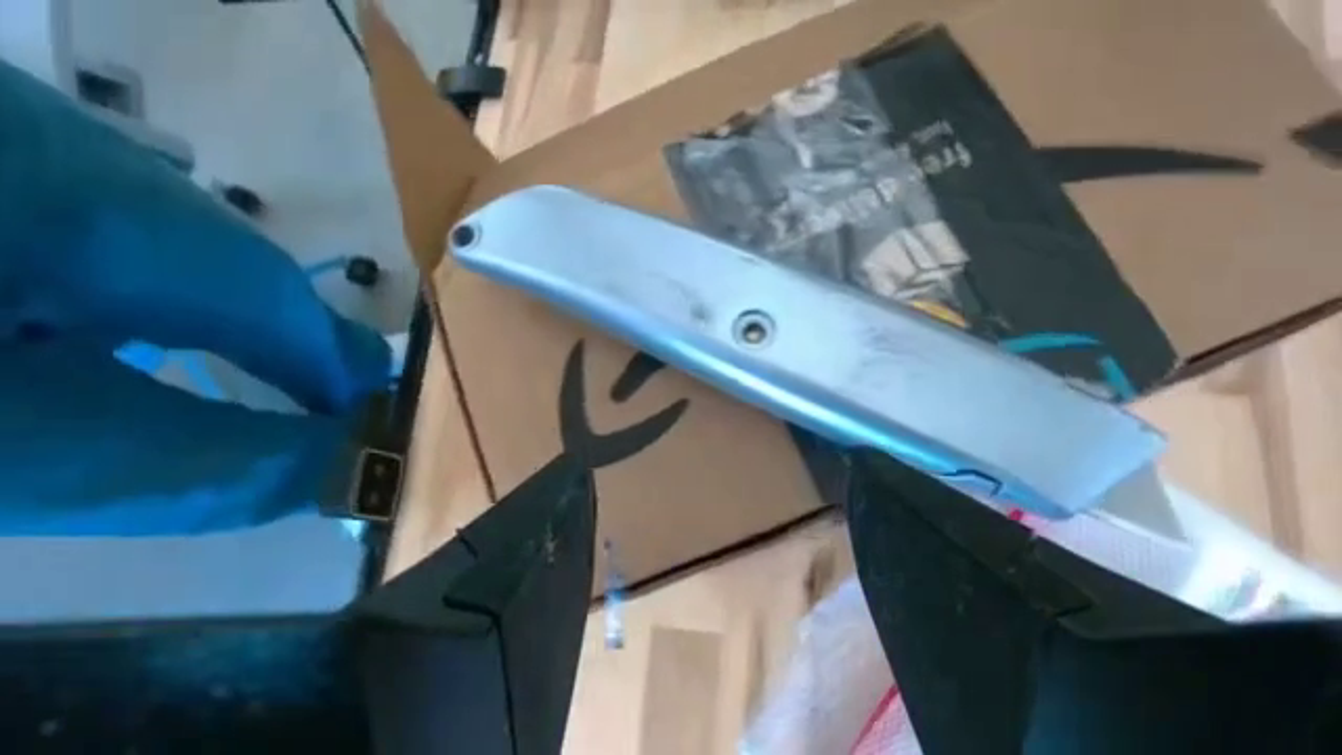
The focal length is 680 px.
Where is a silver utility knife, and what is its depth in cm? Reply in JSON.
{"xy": [827, 355], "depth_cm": 14.7}
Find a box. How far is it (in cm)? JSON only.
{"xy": [1158, 103], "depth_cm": 16.8}
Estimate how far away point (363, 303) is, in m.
1.397
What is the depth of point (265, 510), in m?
0.955
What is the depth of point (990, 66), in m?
0.182
